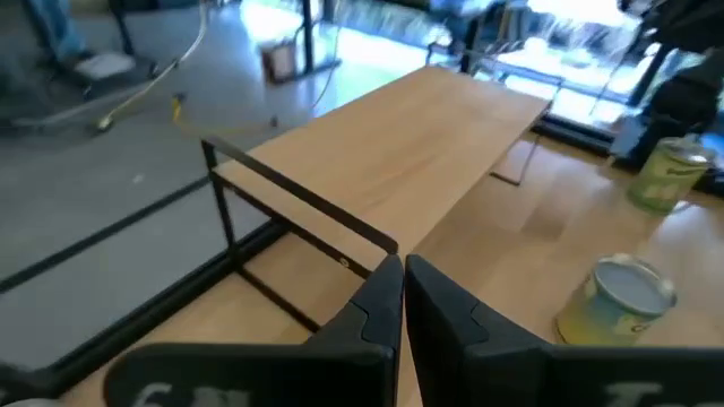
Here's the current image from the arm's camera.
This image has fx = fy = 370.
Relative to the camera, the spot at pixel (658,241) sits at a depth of fifty-one centimetres.
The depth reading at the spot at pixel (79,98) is two hundred forty-nine centimetres.
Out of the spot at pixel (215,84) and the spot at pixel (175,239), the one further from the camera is the spot at pixel (215,84).
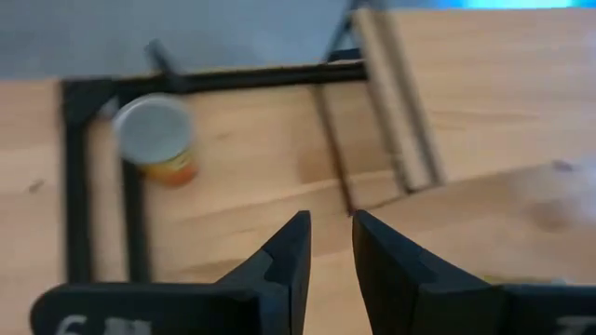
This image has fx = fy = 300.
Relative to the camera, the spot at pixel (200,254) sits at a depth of thirty-five centimetres.
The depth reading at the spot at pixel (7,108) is thirty-four centimetres.
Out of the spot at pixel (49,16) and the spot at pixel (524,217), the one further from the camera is the spot at pixel (49,16).
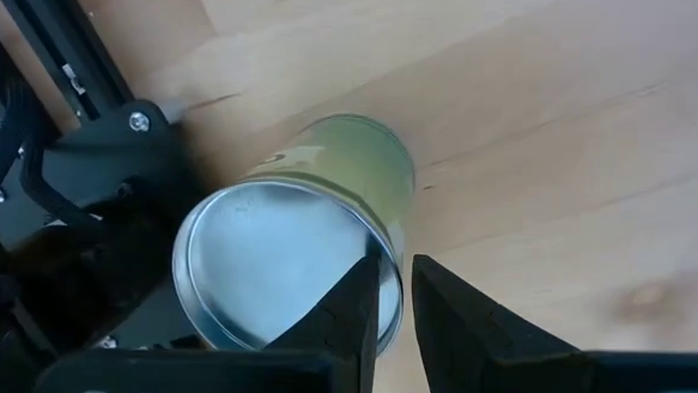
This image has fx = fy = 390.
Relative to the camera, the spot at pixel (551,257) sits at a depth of nineteen centimetres.
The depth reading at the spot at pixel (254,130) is twenty centimetres.
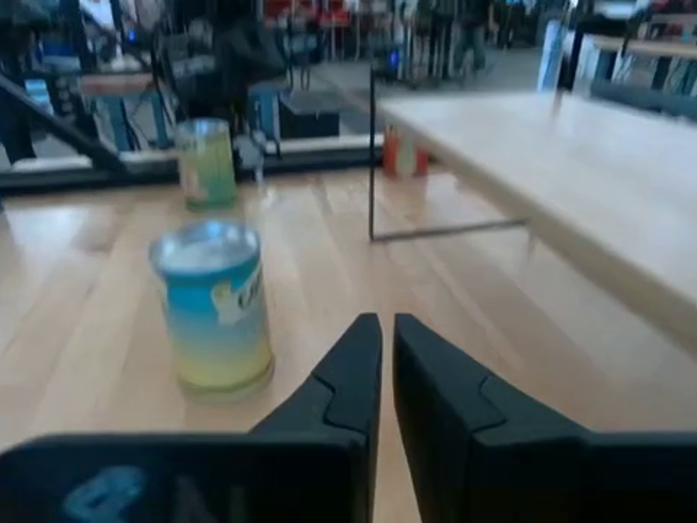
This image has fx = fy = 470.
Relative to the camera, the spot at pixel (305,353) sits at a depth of thirty-five centimetres.
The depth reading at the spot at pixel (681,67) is three hundred twenty-two centimetres.
